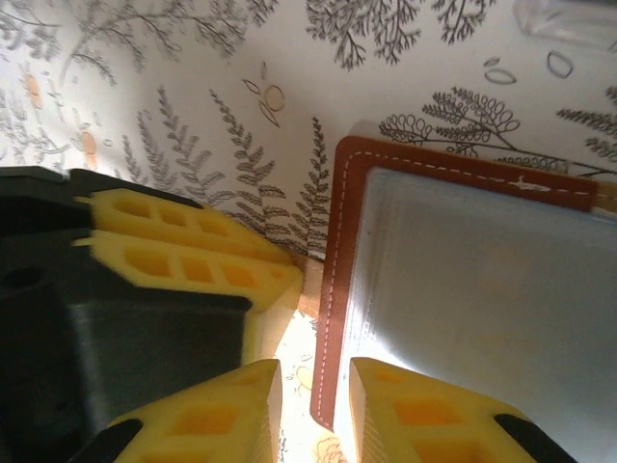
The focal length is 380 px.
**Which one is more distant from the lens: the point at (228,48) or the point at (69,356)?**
Out of the point at (228,48) and the point at (69,356), the one further from the camera is the point at (228,48).

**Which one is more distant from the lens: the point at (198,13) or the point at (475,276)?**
Out of the point at (198,13) and the point at (475,276), the one further from the camera is the point at (198,13).

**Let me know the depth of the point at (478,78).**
The point at (478,78) lies at roughly 8.0 cm from the camera.

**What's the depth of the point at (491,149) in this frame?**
From where the picture was taken, the point at (491,149) is about 8.3 cm away.

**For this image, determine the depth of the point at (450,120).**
In camera coordinates, the point at (450,120) has a depth of 8.6 cm.

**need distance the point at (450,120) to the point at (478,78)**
The point at (450,120) and the point at (478,78) are 1.0 cm apart.

